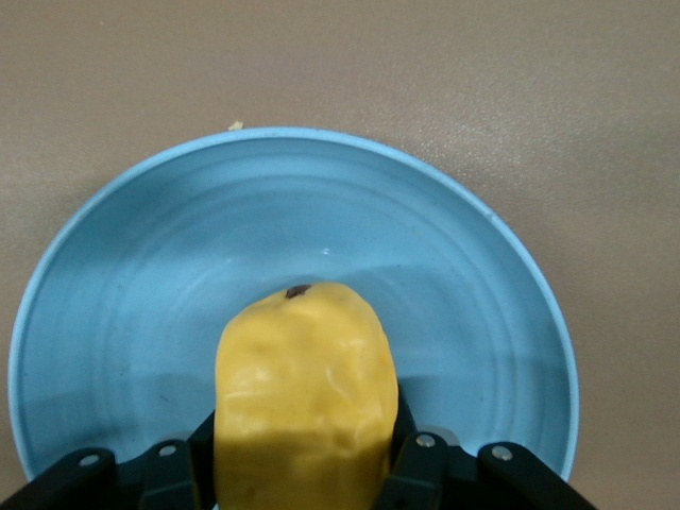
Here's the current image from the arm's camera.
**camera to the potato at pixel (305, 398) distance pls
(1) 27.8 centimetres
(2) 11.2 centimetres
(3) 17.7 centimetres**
2

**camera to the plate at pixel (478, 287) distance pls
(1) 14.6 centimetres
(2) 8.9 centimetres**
1

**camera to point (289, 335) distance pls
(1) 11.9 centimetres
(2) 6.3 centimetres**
1

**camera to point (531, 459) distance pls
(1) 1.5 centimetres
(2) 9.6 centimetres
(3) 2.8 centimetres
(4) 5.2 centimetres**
2

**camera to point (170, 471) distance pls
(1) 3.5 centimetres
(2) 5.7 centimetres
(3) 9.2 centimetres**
3

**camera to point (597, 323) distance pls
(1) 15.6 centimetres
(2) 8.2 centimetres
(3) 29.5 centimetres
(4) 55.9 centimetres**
1

